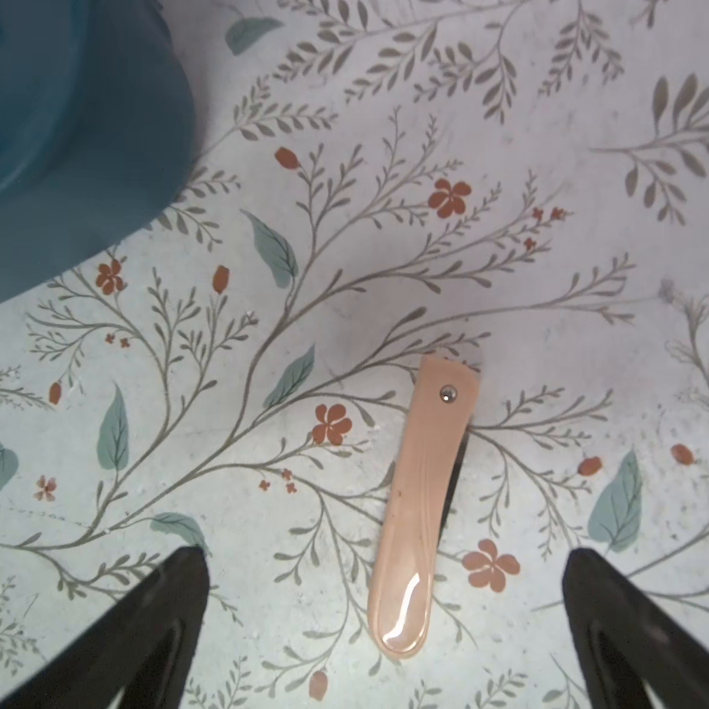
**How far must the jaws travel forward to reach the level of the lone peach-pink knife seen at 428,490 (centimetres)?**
4.1

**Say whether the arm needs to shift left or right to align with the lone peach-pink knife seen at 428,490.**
right

